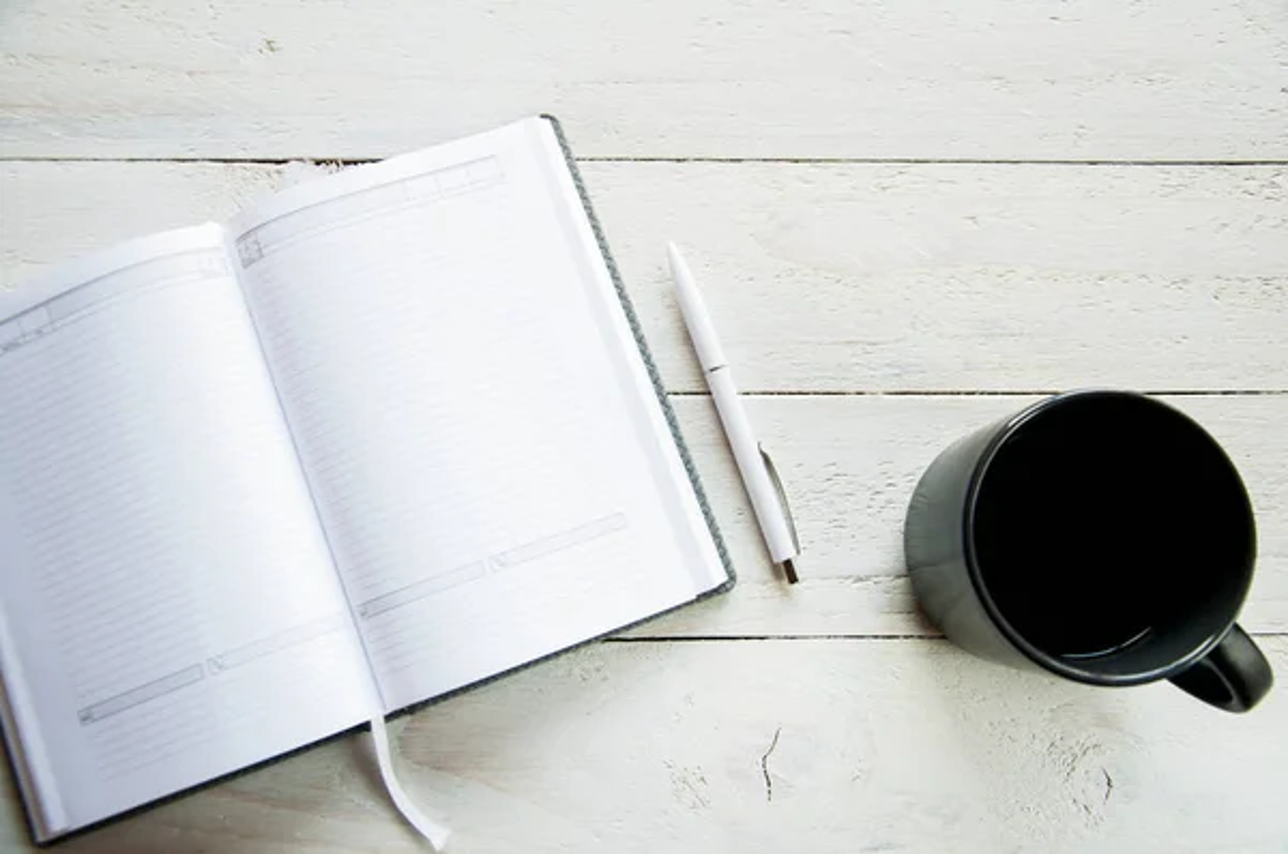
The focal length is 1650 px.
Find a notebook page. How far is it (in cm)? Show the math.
Position in the image: (462, 413)
Endpoints: (372, 168), (548, 653)
Apparent size = sqrt((548 - 372)^2 + (653 - 168)^2) = 516 px
True size: about 18.1 cm
Distance from the camera = focal length * true size / apparent size = 1650 * 18.1 / 516 = 57.9 cm
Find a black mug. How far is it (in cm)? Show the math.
Position in the image: (1093, 546)
Endpoints: (921, 481), (1269, 666)
Apparent size = sqrt((1269 - 921)^2 + (666 - 481)^2) = 394 px
True size: about 13.4 cm
Distance from the camera = focal length * true size / apparent size = 1650 * 13.4 / 394 = 56.1 cm
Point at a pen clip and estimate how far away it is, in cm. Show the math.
Position in the image: (780, 492)
Endpoints: (760, 443), (799, 550)
Apparent size = sqrt((799 - 760)^2 + (550 - 443)^2) = 114 px
True size: about 4.3 cm
Distance from the camera = focal length * true size / apparent size = 1650 * 4.3 / 114 = 62.2 cm
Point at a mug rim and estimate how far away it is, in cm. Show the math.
Position in the image: (992, 604)
Endpoints: (1018, 413), (1160, 679)
Apparent size = sqrt((1160 - 1018)^2 + (679 - 413)^2) = 302 px
True size: about 9.4 cm
Distance from the camera = focal length * true size / apparent size = 1650 * 9.4 / 302 = 51.4 cm
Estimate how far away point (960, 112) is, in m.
0.640
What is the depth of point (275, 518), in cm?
57.2
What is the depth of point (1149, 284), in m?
0.635
